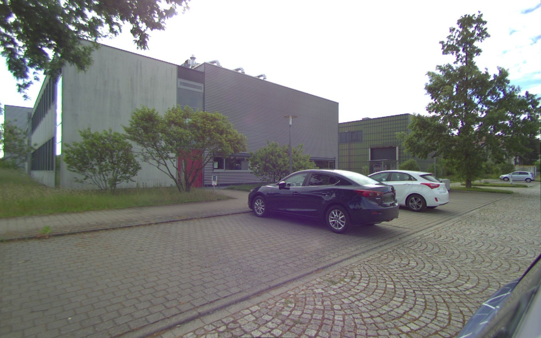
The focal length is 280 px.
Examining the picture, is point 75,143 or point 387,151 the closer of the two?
point 75,143

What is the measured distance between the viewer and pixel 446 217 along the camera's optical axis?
8.94 meters

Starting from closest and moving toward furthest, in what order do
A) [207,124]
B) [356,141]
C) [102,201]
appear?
[102,201], [207,124], [356,141]

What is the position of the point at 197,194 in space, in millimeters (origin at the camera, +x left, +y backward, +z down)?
(3020, -12143, 1189)

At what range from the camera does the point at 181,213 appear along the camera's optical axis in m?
8.36

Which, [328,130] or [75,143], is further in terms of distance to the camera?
[328,130]

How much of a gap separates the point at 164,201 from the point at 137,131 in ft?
10.8

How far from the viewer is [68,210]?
8387mm

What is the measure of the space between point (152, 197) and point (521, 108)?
2453cm

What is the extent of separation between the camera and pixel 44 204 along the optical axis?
28.1ft

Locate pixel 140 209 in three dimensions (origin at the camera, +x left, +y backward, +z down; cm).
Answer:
(410, -906, 136)

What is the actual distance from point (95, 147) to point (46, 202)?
4.01 metres

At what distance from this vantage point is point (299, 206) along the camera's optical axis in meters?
7.36

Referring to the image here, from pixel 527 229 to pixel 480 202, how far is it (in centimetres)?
664

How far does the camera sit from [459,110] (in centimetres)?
2083

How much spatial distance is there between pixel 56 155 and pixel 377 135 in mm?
45203

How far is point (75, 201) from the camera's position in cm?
910

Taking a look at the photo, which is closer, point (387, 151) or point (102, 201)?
point (102, 201)

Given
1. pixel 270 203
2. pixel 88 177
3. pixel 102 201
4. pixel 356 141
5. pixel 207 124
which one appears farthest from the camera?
pixel 356 141

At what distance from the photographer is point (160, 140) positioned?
1091 centimetres

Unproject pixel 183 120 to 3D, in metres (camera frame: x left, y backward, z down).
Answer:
(3.41, -11.37, -1.78)

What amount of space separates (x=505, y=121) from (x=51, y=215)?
2493 centimetres

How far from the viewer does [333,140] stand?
30338 millimetres
